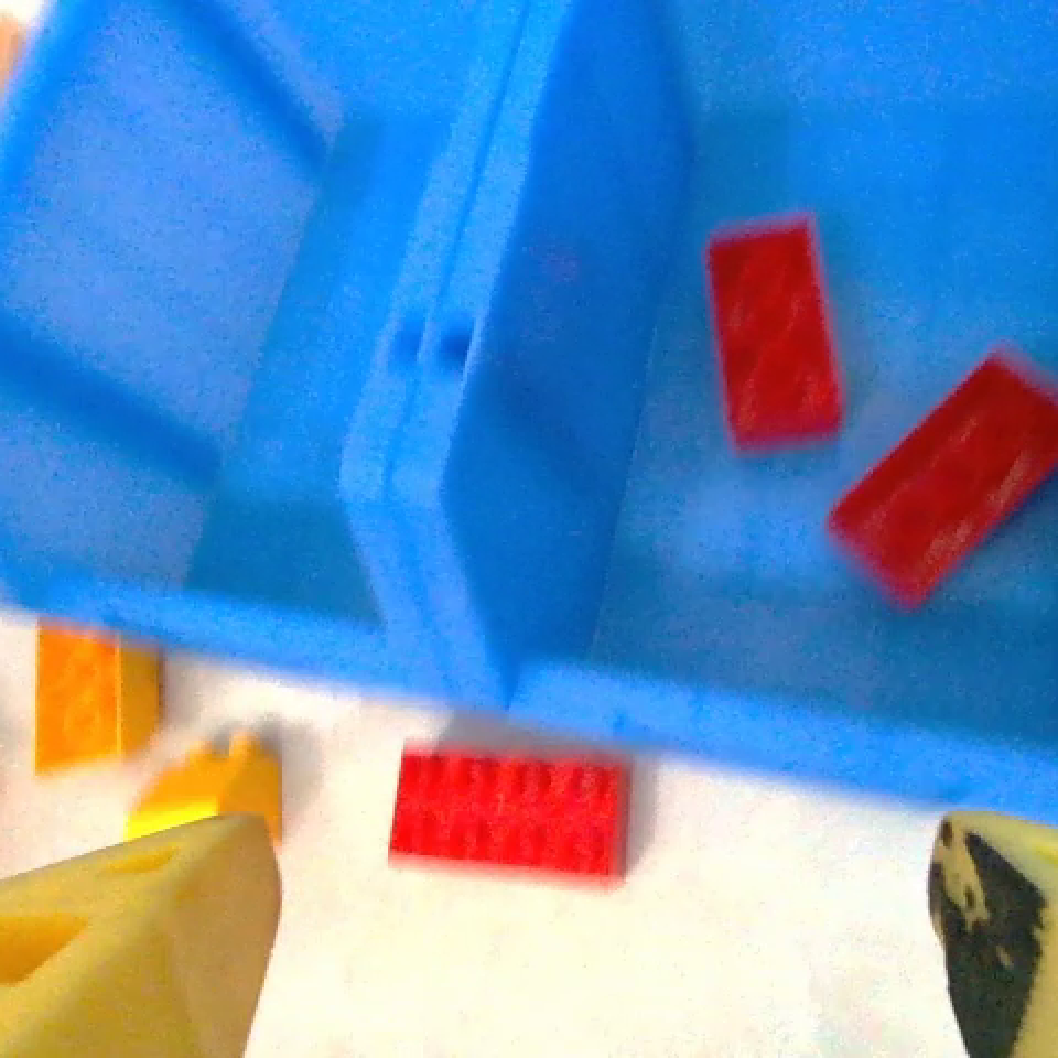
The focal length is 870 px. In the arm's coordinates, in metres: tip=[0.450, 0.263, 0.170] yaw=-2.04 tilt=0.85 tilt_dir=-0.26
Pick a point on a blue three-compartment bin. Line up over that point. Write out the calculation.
Blue three-compartment bin: at (307, 358)
Spot straight below the gripper: (736, 860)
Error right in the image ≈ -0.145 m
Error up in the image ≈ 0.177 m
Image right, in the arm's axes = (cos(yaw), sin(yaw)) = (cos(-2.04), sin(-2.04)) = (-0.452, -0.892)
Image up, in the arm's axes = (-sin(yaw), cos(yaw)) = (0.892, -0.452)
Move = error right × image right + error up × image up = -0.145 × (-0.452, -0.892) + 0.177 × (0.892, -0.452) = (0.223, 0.049) m
Goal = tip + move = (0.450, 0.263) + (0.223, 0.049) = (0.673, 0.312) m
Distance to move = √(0.223² + 0.049²) = 0.228 m
Already lined up (within 0.02 m)? 0.228 ≥ 0.02, so no
